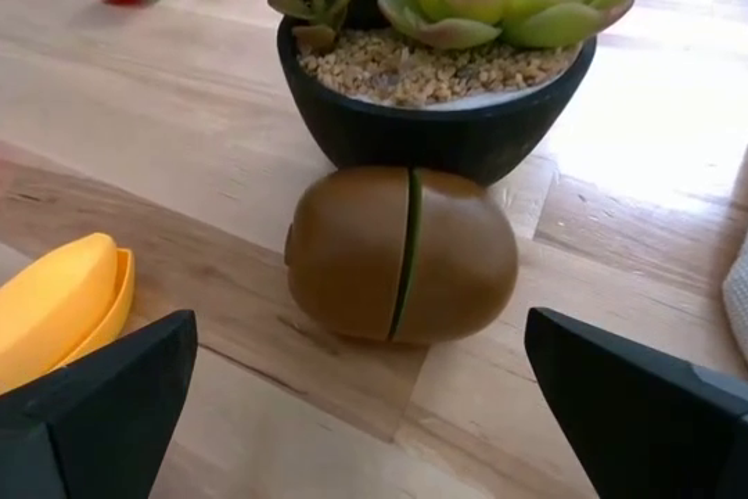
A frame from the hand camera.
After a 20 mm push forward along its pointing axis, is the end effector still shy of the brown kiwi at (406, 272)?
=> No.
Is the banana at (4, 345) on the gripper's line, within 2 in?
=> No.
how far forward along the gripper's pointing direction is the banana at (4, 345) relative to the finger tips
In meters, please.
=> 0.011 m.
